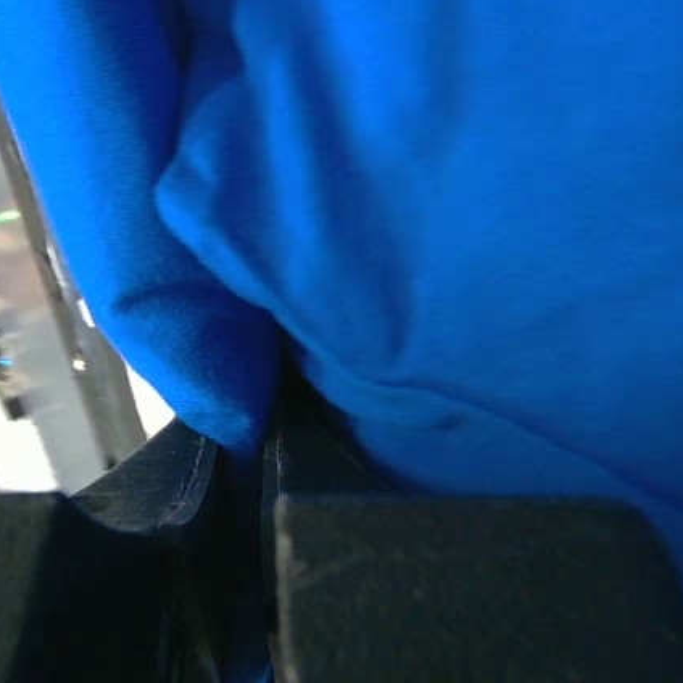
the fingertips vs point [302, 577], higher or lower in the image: Higher.
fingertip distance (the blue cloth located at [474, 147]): 3.4 inches.
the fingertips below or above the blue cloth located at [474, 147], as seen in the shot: Below.
